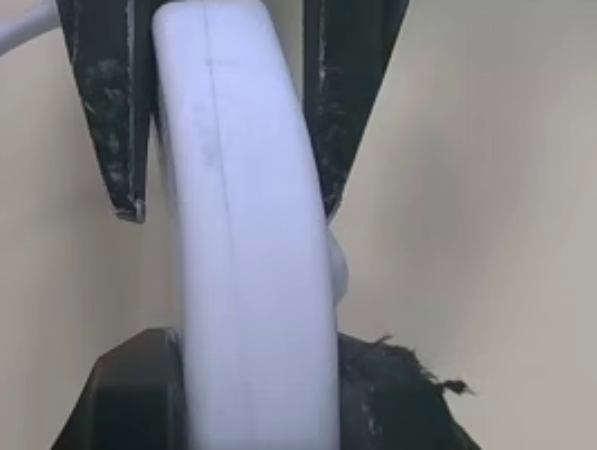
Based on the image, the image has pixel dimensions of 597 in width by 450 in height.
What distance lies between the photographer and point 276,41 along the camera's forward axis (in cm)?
9.3

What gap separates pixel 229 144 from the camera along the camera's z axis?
84 millimetres

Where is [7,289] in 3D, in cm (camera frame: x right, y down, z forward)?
(-6.1, 1.4, 18.0)

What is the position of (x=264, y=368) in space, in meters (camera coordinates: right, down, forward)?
(-0.003, 0.012, 0.074)

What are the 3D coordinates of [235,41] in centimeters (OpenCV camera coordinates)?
(-0.7, -1.9, 9.1)

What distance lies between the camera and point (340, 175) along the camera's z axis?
0.341 ft

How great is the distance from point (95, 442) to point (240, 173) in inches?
1.12

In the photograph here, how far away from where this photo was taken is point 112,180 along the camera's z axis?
0.332 feet

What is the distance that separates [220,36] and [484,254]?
11.0 centimetres

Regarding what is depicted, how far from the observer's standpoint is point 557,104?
0.725 feet

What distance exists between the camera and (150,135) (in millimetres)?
107

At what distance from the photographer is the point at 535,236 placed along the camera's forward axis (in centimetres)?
19.2

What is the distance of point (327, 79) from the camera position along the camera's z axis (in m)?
0.103

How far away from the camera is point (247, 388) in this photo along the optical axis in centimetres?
7.3

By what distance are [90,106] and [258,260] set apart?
34 mm

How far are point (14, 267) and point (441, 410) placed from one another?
13.2cm

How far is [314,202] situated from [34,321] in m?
0.110

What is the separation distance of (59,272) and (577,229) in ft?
0.359
